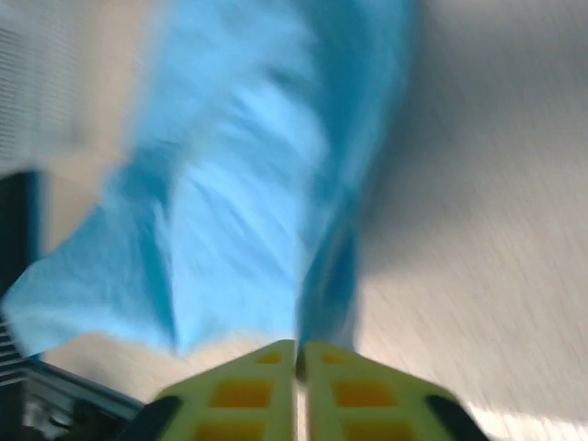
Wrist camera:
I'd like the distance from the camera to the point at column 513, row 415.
24 cm.
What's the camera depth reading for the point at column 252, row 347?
37 cm.
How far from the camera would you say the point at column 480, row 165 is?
26 cm.
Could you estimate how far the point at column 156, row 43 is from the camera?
45 cm.
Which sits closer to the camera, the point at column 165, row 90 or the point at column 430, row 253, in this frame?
The point at column 430, row 253.
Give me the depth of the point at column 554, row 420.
22 cm.
